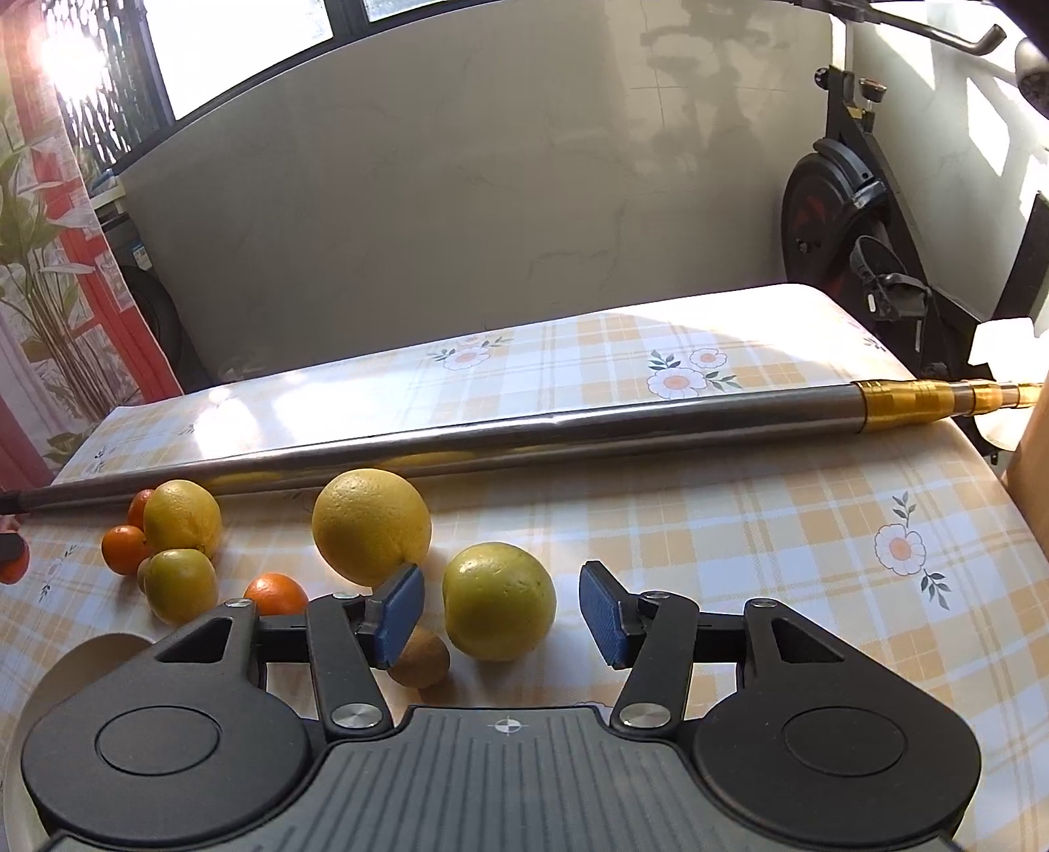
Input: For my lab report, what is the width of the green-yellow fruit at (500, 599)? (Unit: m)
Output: about 0.041 meters
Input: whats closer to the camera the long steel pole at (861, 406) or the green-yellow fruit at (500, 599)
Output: the green-yellow fruit
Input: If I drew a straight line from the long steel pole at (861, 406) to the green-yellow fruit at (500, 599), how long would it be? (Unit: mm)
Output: about 221 millimeters
